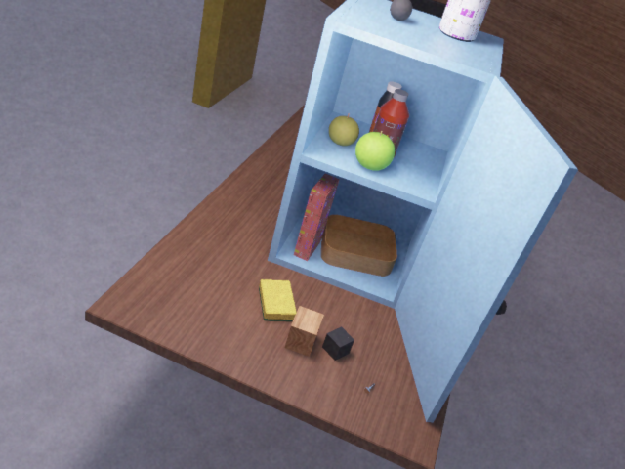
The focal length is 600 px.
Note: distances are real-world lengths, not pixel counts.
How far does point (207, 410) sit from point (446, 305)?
3.325 feet

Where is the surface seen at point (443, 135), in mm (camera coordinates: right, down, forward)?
(299, -226, 1367)

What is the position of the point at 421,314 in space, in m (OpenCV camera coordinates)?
(0.218, 0.159, 1.201)

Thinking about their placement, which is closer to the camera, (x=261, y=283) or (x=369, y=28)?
(x=369, y=28)

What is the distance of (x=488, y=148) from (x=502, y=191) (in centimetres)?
9.9

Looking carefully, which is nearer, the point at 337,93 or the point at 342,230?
the point at 337,93

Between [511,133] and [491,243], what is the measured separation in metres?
0.18

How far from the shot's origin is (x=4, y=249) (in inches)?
85.39

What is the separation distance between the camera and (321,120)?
130.3 centimetres

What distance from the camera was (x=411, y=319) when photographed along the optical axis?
49.08 inches

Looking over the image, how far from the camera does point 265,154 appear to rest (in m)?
1.76

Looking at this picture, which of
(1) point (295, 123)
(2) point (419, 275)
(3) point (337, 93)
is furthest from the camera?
(1) point (295, 123)

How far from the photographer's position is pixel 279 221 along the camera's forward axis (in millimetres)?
1316

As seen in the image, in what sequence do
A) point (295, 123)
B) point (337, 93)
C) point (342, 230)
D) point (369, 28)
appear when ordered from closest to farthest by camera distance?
1. point (369, 28)
2. point (337, 93)
3. point (342, 230)
4. point (295, 123)

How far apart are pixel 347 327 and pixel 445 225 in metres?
0.31

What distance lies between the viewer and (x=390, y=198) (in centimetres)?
149.3

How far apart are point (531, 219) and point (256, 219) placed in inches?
30.92

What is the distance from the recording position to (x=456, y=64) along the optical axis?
3.394 ft

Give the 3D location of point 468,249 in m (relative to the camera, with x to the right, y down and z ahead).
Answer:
(0.270, 0.026, 1.040)

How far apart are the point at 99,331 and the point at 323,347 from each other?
3.470 ft

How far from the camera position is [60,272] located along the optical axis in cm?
214.4

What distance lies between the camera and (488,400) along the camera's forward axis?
213.0cm
